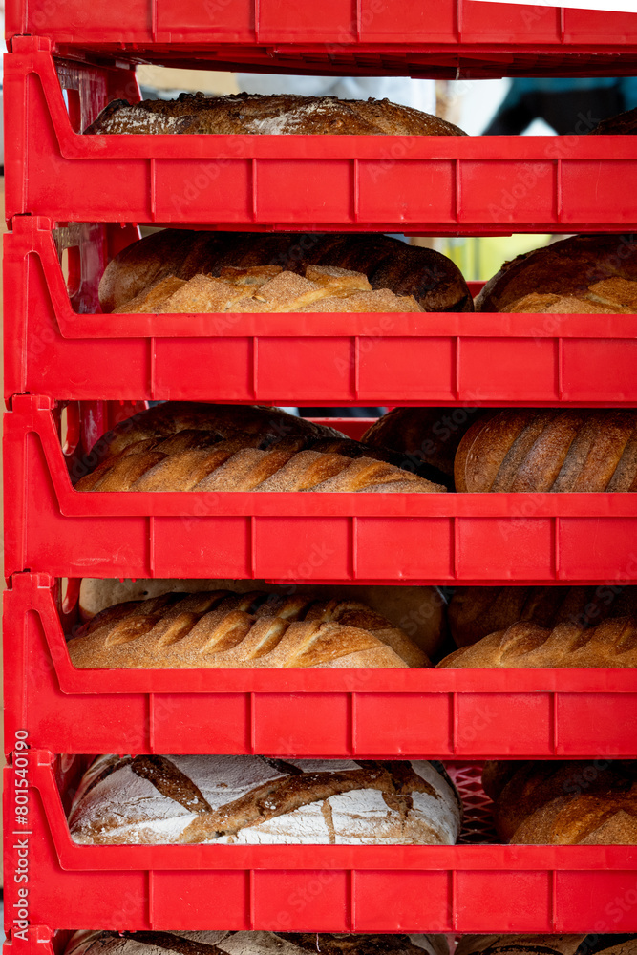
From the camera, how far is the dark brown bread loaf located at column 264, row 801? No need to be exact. 1.14 meters.
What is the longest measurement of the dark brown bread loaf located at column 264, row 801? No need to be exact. 0.32 meters.
